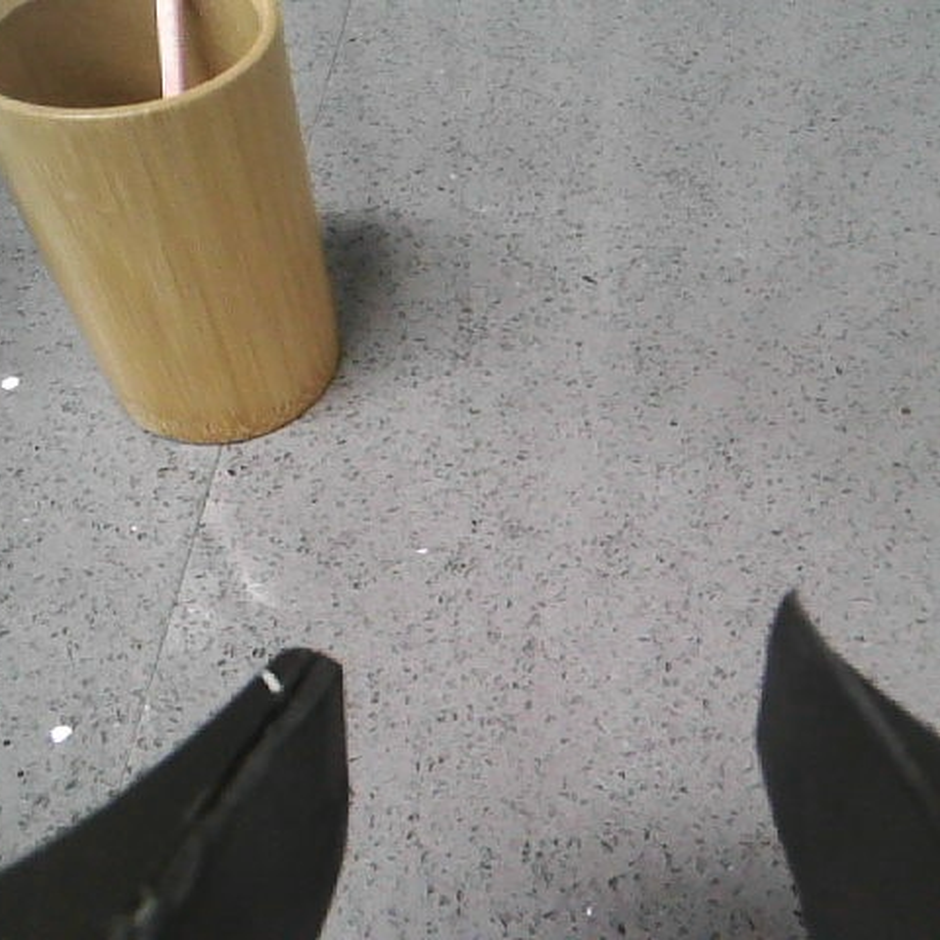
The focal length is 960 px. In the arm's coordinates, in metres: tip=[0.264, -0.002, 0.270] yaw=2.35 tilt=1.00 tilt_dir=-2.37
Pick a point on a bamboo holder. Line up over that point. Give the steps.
Bamboo holder: at (167, 206)
Where the gripper would land: below the image
Offset right in the image ≈ -0.094 m
Offset up in the image ≈ 0.154 m
Image right, in the arm's axes = (cos(yaw), sin(yaw)) = (cos(2.35), sin(2.35)) = (-0.703, 0.711)
Image up, in the arm's axes = (-sin(yaw), cos(yaw)) = (-0.711, -0.703)
Move = offset right × image right + offset up × image up = -0.094 × (-0.703, 0.711) + 0.154 × (-0.711, -0.703) = (-0.043, -0.175) m
Target = tip + move = (0.264, -0.002) + (-0.043, -0.175) = (0.221, -0.177) m
Distance to move = √((-0.043)² + (-0.175)²) = 0.180 m
Lined up before the move (within 0.02 m)? 0.180 ≥ 0.02, so no
